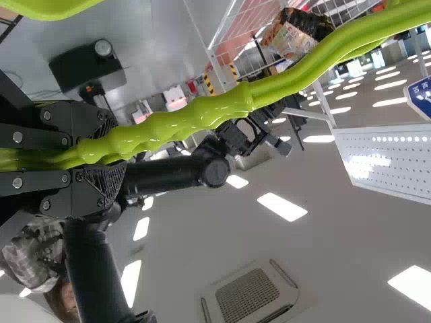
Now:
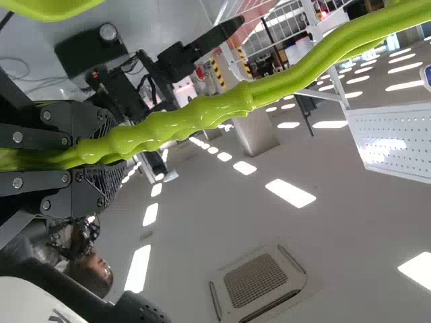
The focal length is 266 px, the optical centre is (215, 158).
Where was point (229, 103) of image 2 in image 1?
moved
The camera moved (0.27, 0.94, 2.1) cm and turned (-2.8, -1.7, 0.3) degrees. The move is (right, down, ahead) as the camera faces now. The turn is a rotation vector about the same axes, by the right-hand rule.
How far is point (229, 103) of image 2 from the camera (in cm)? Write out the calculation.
Match in image 1: it moved, so can't triangulate
Depth by eye: about 12.3 cm
